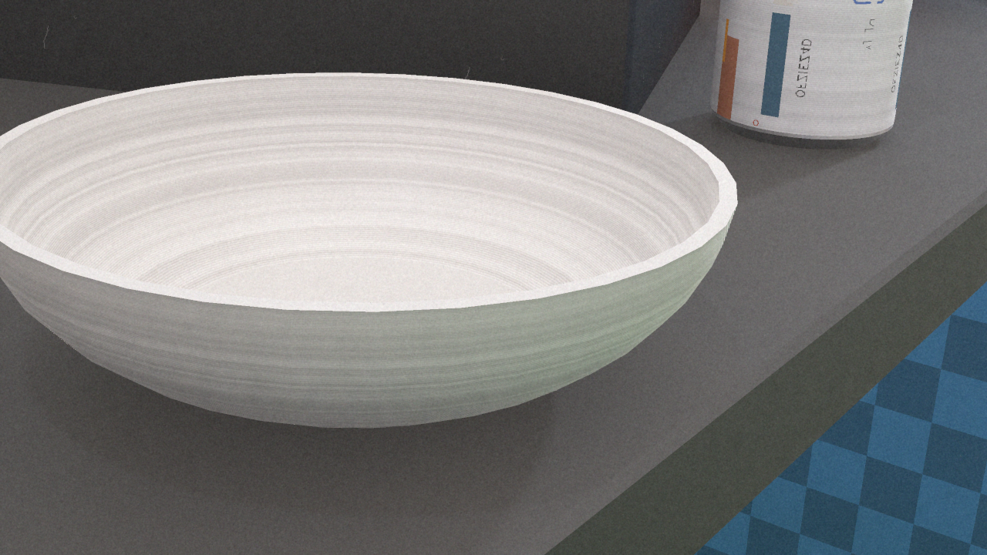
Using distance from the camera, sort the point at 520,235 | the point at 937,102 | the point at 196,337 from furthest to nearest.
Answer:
the point at 937,102
the point at 520,235
the point at 196,337

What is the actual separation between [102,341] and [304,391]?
0.100ft

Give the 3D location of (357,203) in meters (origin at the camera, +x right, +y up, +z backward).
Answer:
(-0.029, 0.016, -0.294)

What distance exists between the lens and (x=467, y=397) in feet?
0.65

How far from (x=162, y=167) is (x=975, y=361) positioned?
2.974 feet

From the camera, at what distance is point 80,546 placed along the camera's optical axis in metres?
0.19

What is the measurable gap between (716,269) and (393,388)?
0.410 feet

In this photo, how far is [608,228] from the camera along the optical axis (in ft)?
0.89

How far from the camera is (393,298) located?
266mm

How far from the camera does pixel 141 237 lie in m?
0.27

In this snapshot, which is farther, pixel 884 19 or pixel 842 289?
pixel 884 19

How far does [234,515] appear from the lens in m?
0.20

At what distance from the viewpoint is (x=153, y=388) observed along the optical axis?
0.680 ft

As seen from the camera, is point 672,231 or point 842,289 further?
point 842,289

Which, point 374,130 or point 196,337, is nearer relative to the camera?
point 196,337

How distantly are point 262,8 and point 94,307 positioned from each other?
22.0 cm

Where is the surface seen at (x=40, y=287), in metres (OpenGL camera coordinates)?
(-0.064, -0.001, -0.197)

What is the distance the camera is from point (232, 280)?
0.891ft

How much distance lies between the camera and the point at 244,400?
0.646 ft

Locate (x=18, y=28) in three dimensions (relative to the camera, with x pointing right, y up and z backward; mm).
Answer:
(-143, 75, -417)

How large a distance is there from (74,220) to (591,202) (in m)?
0.10

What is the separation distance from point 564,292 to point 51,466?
0.276 feet

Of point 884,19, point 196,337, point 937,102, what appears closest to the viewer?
point 196,337
